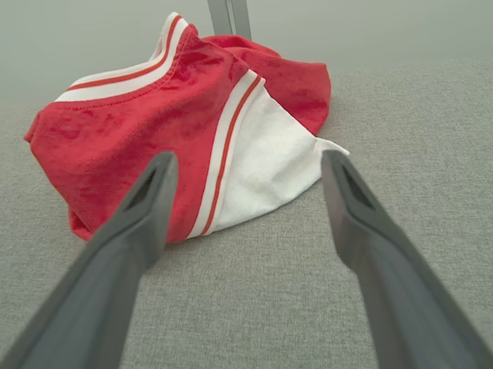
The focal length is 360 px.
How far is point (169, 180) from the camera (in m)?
0.098
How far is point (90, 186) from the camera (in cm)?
20.5
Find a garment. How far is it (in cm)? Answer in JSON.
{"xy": [224, 104], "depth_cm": 24.1}
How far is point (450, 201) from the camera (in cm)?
23.6
